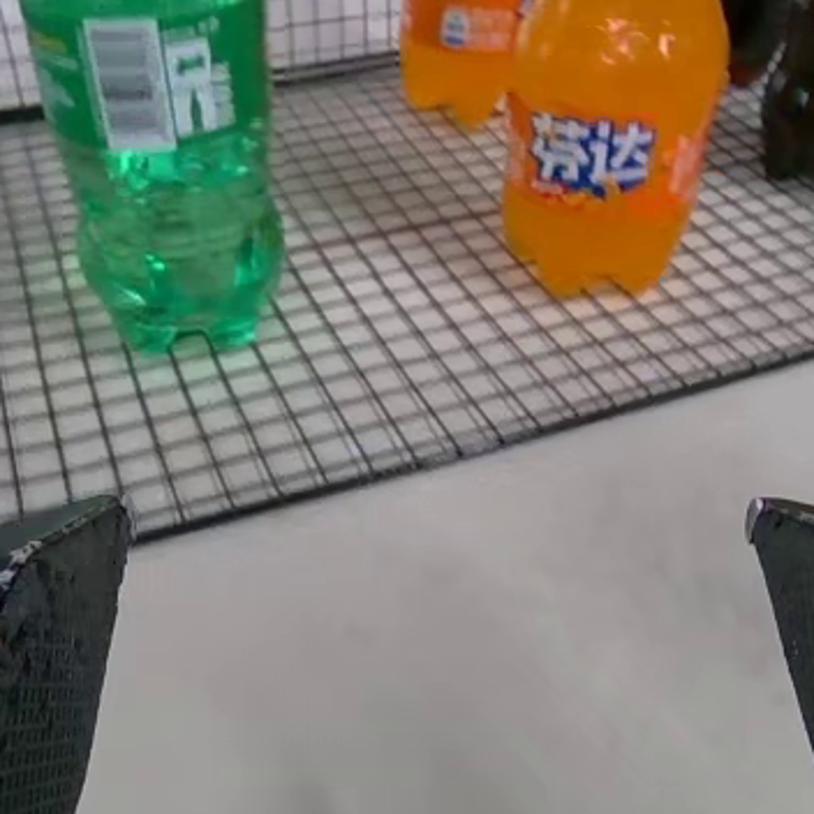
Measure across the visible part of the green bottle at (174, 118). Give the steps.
True size ~ 5.8 cm
Opposite edges: (54, 127), (269, 112)
Size in the image = sqrt((269 - 54)**2 + (127 - 112)**2) = 216 px
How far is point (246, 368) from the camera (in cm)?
27.9
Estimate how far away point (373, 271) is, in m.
0.318
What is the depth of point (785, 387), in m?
0.274
